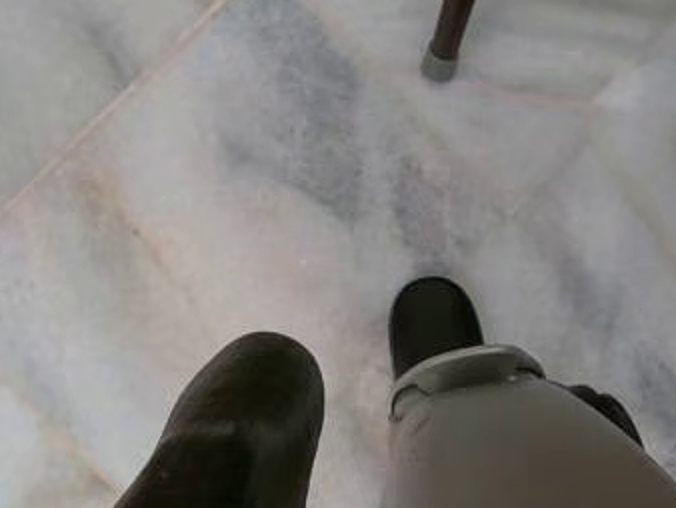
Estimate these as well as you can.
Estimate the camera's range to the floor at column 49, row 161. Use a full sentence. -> In camera coordinates, the floor at column 49, row 161 has a depth of 25.4 inches.
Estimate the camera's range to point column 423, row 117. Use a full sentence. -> In camera coordinates, point column 423, row 117 has a depth of 24.7 inches.
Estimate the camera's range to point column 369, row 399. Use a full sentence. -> In camera coordinates, point column 369, row 399 has a depth of 24.4 inches.
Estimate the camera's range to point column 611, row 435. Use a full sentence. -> In camera coordinates, point column 611, row 435 has a depth of 6.6 inches.
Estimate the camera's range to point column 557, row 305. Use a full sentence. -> In camera coordinates, point column 557, row 305 has a depth of 24.2 inches.
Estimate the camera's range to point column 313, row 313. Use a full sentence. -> In camera coordinates, point column 313, row 313 has a depth of 24.6 inches.
